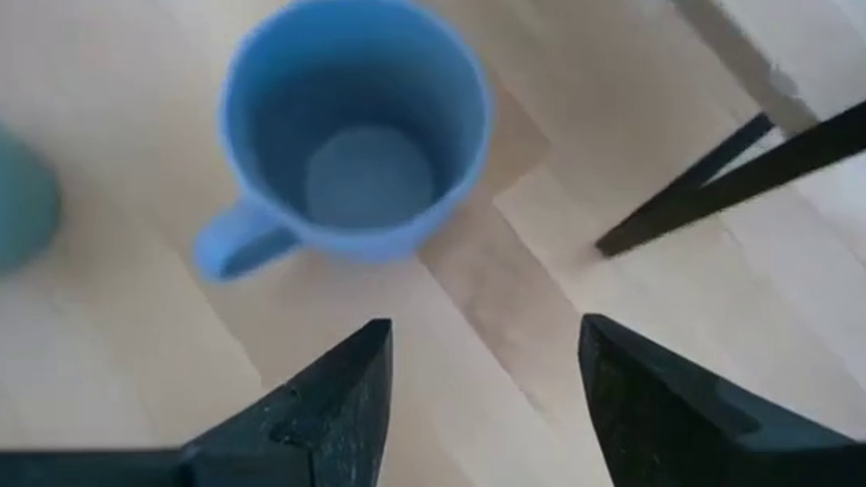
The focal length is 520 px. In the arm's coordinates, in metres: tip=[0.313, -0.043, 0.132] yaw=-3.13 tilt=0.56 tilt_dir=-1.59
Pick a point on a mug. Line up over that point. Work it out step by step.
Mug: at (355, 104)
Going straight down, the gripper lands at: (452, 352)
Error right in the image ≈ -0.047 m
Error up in the image ≈ 0.110 m
Image right, in the arm's axes = (cos(yaw), sin(yaw)) = (cos(-3.13), sin(-3.13)) = (-1.000, -0.012)
Image up, in the arm's axes = (-sin(yaw), cos(yaw)) = (0.012, -1.000)
Move = error right × image right + error up × image up = -0.047 × (-1.000, -0.012) + 0.110 × (0.012, -1.000) = (0.048, -0.109) m
Goal = tip + move = (0.313, -0.043) + (0.048, -0.109) = (0.361, -0.152) m
Length of the move = √(0.048² + (-0.109)²) = 0.119 m
Lined up to begin with (within 0.02 m)? 0.119 ≥ 0.02, so no
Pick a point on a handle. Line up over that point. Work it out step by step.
Handle: at (242, 241)
Going straight down, the gripper lands at: (452, 352)
Error right in the image ≈ -0.076 m
Error up in the image ≈ 0.035 m
Image right, in the arm's axes = (cos(yaw), sin(yaw)) = (cos(-3.13), sin(-3.13)) = (-1.000, -0.012)
Image up, in the arm's axes = (-sin(yaw), cos(yaw)) = (0.012, -1.000)
Move = error right × image right + error up × image up = -0.076 × (-1.000, -0.012) + 0.035 × (0.012, -1.000) = (0.076, -0.034) m
Goal = tip + move = (0.313, -0.043) + (0.076, -0.034) = (0.389, -0.077) m
Length of the move = √(0.076² + (-0.034)²) = 0.083 m
Lined up to begin with (within 0.02 m)? 0.083 ≥ 0.02, so no
